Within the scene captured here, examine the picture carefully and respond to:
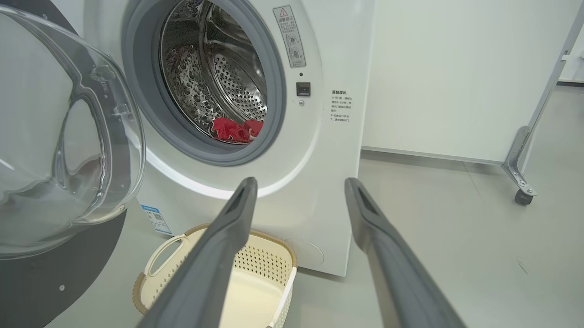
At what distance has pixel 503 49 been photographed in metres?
0.653

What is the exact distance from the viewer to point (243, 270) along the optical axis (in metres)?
0.544

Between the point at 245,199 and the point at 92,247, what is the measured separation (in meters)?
0.358

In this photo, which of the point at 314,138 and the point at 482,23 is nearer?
the point at 314,138

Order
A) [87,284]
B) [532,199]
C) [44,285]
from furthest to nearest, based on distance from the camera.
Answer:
1. [532,199]
2. [87,284]
3. [44,285]

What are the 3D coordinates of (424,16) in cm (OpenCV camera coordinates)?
(41.5, -44.9, 67.5)

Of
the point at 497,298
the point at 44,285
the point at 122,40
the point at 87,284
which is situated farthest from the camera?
the point at 497,298

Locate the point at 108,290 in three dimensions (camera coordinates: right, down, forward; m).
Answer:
(-0.448, 0.319, 0.530)

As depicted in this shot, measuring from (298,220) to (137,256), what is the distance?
19.61 inches

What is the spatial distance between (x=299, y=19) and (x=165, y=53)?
1.096 ft

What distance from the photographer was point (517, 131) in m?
0.758

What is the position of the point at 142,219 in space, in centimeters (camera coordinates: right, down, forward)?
(-49.5, 19.6, 74.0)

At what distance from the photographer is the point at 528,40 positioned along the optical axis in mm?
619

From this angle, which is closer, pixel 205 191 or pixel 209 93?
pixel 205 191

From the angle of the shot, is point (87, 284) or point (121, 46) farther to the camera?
point (121, 46)

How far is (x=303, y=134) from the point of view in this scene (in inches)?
14.48

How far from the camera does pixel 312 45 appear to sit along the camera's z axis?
0.960ft

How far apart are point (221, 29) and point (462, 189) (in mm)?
972

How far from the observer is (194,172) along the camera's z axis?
49.5 cm

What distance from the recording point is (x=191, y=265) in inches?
2.22

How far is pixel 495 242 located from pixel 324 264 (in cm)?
51.3

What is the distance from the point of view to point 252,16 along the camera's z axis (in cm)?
29.6

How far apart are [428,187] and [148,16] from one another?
0.944 meters
